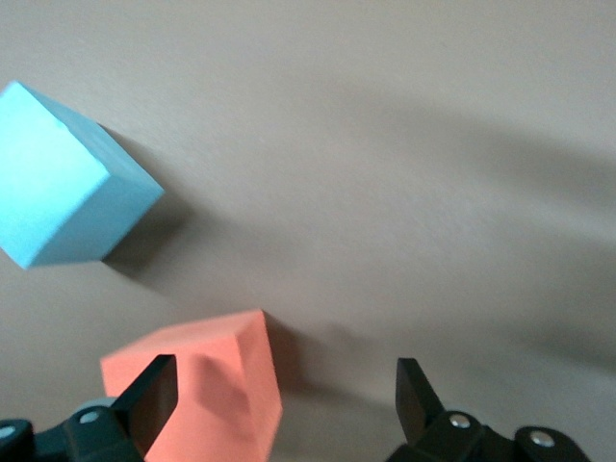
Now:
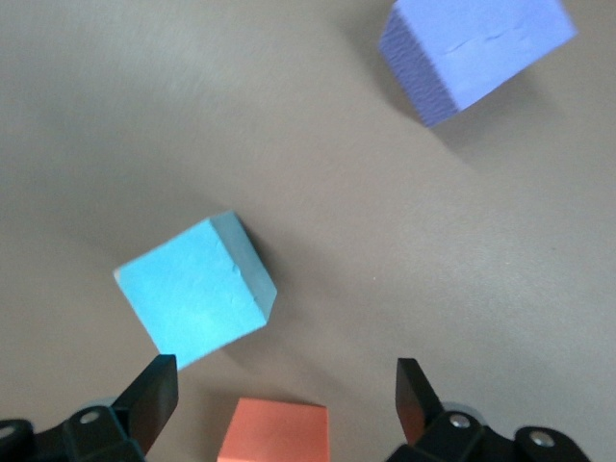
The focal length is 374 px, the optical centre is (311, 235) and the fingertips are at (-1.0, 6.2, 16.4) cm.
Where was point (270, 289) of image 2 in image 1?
[146, 178]
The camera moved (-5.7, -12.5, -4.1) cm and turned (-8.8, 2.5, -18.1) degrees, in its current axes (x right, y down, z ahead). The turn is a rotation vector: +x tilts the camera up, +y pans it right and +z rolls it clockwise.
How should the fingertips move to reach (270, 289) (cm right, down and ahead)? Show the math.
Match in image 1: (146, 178)
Lens distortion: small
Corrected for the turn = (146, 178) rotated by (8.8, -2.5, 18.1) degrees = (155, 61)
Shift in y = 61 - 289 = -228 px
Pixels from centre = 61 - 235 = -174 px
Depth = (focal length * move down - pixels from centre * move ahead) / shift = (374 * (-12.5) - (-174) * (-4.1)) / (-228) = (-4675 - 713.4) / (-228) = -5388.4 / (-228) = 23.6 cm
Right of the camera = (x - centre x) * depth / focal length = (270 - 311) * 23.6 / 374 = -2.6 cm
Down from the camera = (y - centre y) * depth / focal length = (289 - 235) * 23.6 / 374 = 3.4 cm
Offset = (right, down, depth) - fingertips = (-2.6, 3.4, 23.6) - (-1.0, 6.2, 16.4) = (-1.6, -2.8, 7.2) cm
Between the fingers? no
